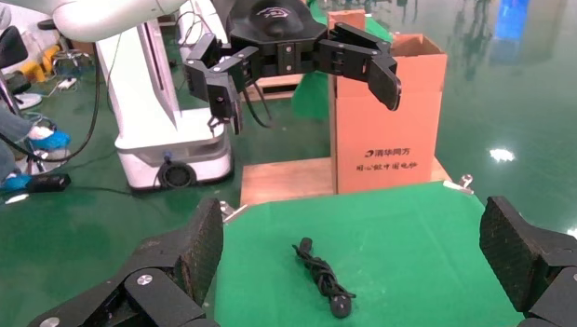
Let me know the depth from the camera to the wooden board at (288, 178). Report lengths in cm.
about 205.8 cm
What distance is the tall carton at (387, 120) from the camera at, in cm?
about 134.9 cm
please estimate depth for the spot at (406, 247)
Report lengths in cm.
about 76.0 cm
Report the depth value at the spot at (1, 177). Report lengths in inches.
about 88.1 in
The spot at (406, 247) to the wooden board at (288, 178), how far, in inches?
about 51.9 in
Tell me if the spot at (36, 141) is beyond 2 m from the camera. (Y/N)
Y
